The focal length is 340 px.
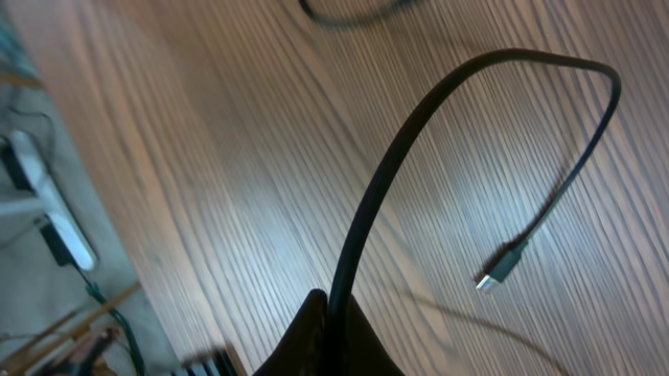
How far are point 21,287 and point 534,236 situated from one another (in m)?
1.616

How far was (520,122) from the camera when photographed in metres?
0.239

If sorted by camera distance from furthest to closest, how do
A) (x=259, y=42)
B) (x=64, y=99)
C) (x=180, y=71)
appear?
(x=64, y=99) > (x=180, y=71) > (x=259, y=42)

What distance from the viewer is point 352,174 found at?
0.898 feet

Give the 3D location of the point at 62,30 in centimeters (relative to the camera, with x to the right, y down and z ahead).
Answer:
(-26.5, -15.3, 32.6)

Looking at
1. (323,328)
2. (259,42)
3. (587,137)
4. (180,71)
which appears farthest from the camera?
(180,71)

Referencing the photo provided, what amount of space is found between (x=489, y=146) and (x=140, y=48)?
312 millimetres

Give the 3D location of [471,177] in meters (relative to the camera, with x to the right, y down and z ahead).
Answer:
(0.101, -0.009, 0.252)

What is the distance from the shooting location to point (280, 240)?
298 mm

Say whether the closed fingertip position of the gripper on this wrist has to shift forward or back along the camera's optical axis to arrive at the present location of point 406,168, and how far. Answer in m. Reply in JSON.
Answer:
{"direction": "forward", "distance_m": 0.167}

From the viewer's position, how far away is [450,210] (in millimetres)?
259

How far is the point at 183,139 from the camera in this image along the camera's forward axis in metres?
0.309

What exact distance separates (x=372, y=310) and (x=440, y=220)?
0.095m

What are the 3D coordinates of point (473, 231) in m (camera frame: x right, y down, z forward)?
(0.104, 0.032, 0.257)

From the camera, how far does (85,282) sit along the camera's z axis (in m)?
1.124

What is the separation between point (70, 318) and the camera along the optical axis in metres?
1.154

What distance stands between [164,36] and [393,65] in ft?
0.673

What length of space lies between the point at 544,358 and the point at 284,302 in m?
0.212

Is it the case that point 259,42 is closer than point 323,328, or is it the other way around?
point 323,328

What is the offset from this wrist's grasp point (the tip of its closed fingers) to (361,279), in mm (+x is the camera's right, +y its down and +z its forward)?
(22, 42, 188)

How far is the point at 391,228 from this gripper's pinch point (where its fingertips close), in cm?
18.3

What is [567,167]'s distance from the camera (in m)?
0.235

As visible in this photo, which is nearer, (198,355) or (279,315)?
(279,315)

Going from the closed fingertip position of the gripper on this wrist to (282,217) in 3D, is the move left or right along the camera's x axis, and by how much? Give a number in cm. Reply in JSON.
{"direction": "left", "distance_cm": 4.5}

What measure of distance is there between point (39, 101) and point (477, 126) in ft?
4.445

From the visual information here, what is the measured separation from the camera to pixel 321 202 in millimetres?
284

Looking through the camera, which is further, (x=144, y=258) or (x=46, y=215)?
(x=46, y=215)
